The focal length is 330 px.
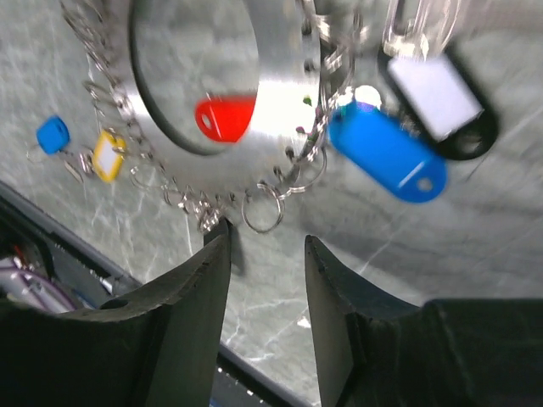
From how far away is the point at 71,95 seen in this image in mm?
227

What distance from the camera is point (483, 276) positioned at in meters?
0.12

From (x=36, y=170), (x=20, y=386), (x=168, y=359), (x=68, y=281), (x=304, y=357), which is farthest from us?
(x=68, y=281)

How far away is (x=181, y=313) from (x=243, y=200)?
10.0 cm

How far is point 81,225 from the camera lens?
31.0 cm

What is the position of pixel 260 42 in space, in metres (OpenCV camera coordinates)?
(-0.007, -0.064, 0.133)

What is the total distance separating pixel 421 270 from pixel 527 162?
5.6cm

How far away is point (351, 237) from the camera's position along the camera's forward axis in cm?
14.9

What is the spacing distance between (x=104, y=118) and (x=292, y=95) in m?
0.15

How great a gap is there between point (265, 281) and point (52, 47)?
8.06 inches

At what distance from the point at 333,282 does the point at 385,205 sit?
0.181 feet

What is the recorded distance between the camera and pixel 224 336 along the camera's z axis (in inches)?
9.81

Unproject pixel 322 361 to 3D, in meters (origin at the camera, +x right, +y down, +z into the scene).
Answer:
(0.013, 0.045, 0.093)

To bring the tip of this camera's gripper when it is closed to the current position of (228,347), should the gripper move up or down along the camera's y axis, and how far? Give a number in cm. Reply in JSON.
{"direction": "down", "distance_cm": 9.2}

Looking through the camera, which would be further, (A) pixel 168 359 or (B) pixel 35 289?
(B) pixel 35 289

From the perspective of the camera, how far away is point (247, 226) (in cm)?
18.4

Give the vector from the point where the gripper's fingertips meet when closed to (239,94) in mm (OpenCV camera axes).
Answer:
(-12, -67, 1)

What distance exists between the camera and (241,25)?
5.33 inches

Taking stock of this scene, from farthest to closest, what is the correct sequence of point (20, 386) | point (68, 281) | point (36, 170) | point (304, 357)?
1. point (68, 281)
2. point (36, 170)
3. point (304, 357)
4. point (20, 386)

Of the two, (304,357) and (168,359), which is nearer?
(168,359)

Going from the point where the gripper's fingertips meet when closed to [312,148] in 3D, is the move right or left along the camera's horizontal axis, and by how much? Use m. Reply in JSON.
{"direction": "right", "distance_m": 0.020}

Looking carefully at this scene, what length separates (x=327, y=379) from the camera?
0.270ft

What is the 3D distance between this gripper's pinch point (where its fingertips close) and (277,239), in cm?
2.7

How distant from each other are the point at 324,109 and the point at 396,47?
33mm

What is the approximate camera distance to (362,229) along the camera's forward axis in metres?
0.14

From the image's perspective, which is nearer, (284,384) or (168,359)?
(168,359)

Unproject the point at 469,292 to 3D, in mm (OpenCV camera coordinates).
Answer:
(75, 36, 130)
